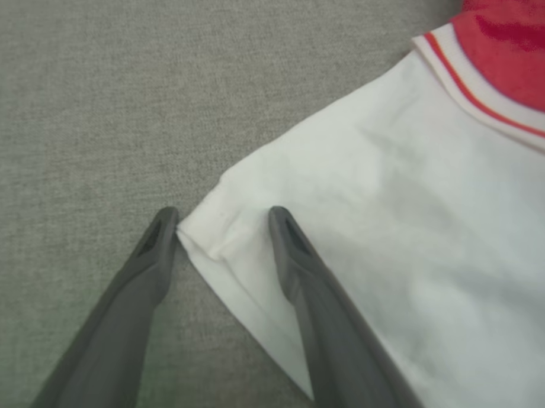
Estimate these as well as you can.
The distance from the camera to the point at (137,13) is 5.4 inches.
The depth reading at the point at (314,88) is 5.0 inches.
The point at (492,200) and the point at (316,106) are 2.8 inches apart.
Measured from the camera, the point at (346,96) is 4.8 inches away.
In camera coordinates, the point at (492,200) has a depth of 4.3 inches.
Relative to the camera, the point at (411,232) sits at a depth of 4.1 inches.
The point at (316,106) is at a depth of 4.9 inches.
